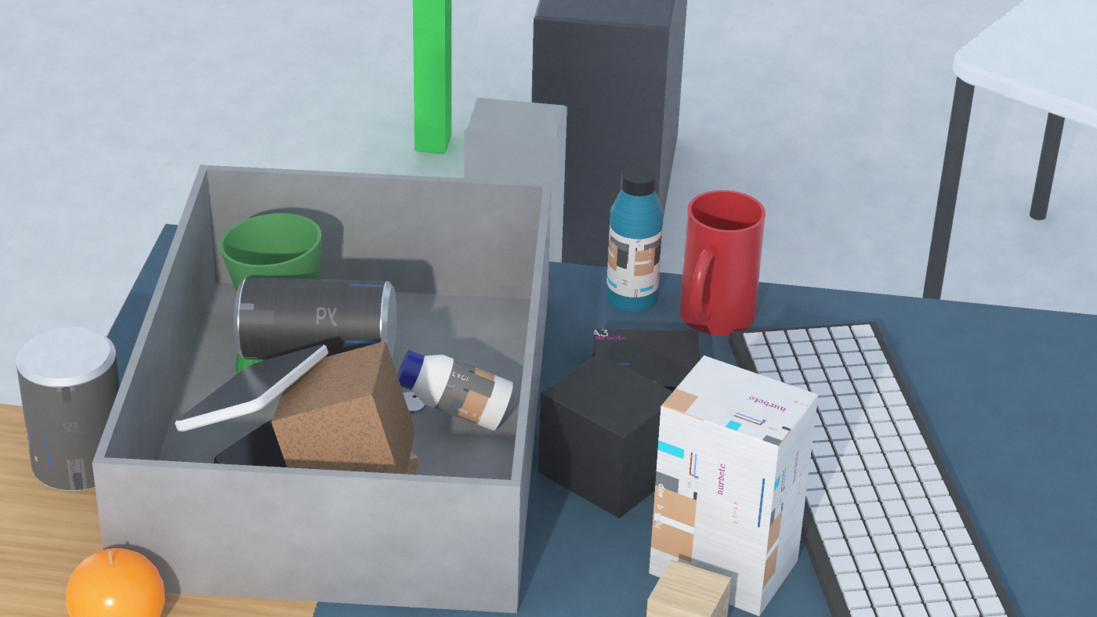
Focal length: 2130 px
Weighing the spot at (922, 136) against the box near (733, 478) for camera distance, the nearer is the box near (733, 478).
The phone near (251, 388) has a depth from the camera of 5.1 ft.
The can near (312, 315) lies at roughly 5.5 ft from the camera.
